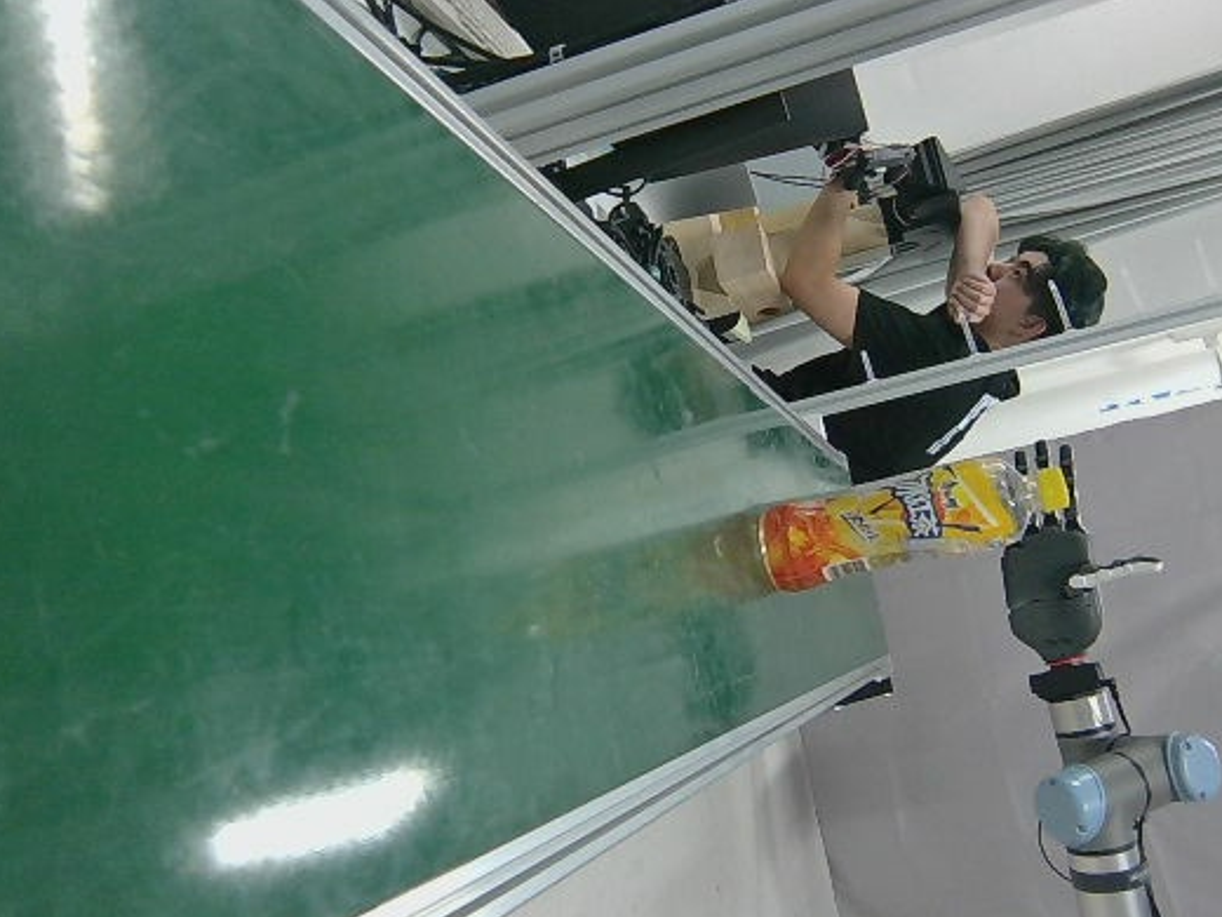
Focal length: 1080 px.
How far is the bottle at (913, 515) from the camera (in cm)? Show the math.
Actual size ~ 6.2 cm
Opposite edges: (905, 475), (921, 553)
Size in the image = sqrt((921 - 905)**2 + (553 - 475)**2) = 80 px
Distance from the camera = focal length * actual size / size in the image = 1080 * 6.2 / 80 = 83.7 cm
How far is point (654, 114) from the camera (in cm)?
71.0
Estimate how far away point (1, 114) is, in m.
0.20
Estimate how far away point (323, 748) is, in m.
0.24
